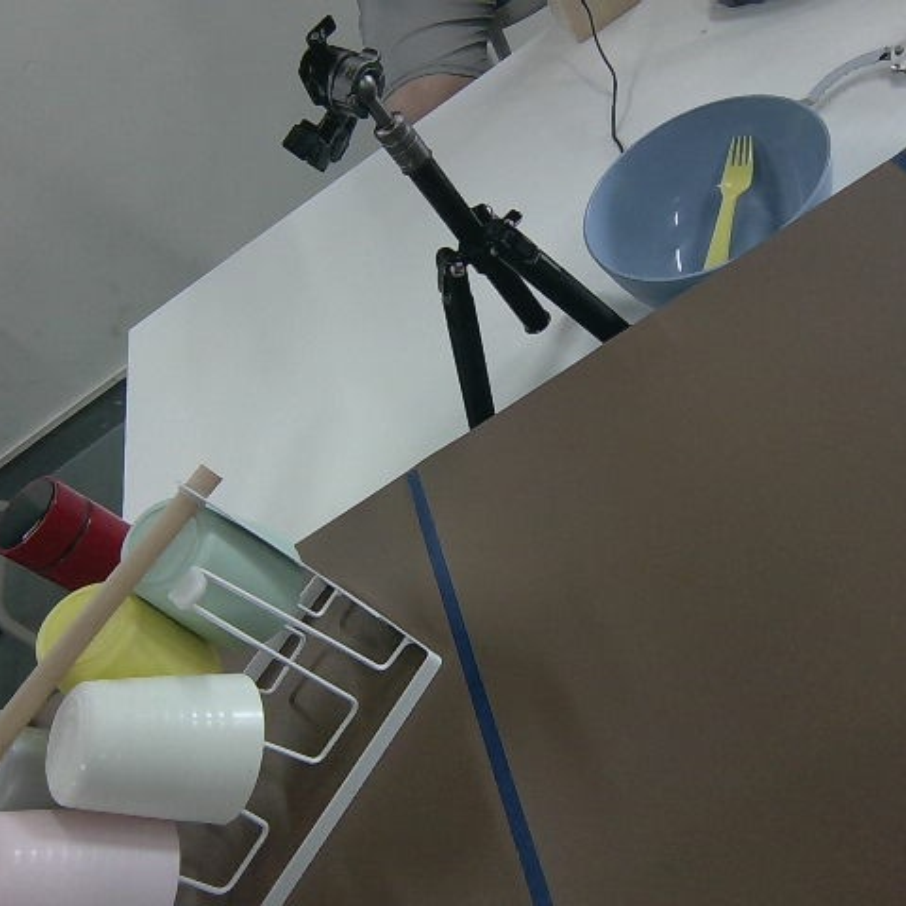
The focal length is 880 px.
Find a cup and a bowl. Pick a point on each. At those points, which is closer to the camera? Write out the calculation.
Cup: at (157, 746), depth ≈ 41.7 cm
Bowl: at (652, 208), depth ≈ 73.5 cm
Depths: 41.7 < 73.5
Closer to the camera: cup
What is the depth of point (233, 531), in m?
0.476
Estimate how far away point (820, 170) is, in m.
0.636
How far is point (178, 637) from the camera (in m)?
0.473
